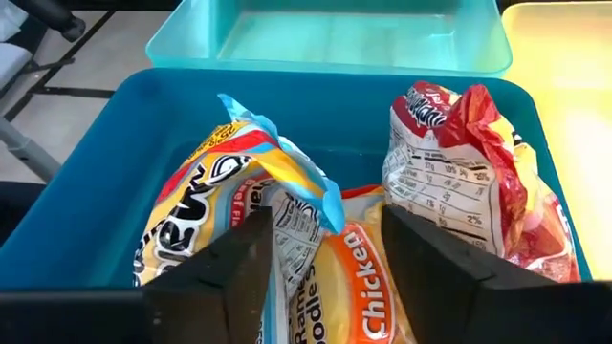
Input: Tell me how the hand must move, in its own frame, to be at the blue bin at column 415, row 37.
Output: 101 millimetres to the right, then 71 millimetres up, then 245 millimetres forward
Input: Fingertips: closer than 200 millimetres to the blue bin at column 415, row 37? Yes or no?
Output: no
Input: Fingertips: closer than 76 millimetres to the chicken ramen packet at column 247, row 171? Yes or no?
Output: yes
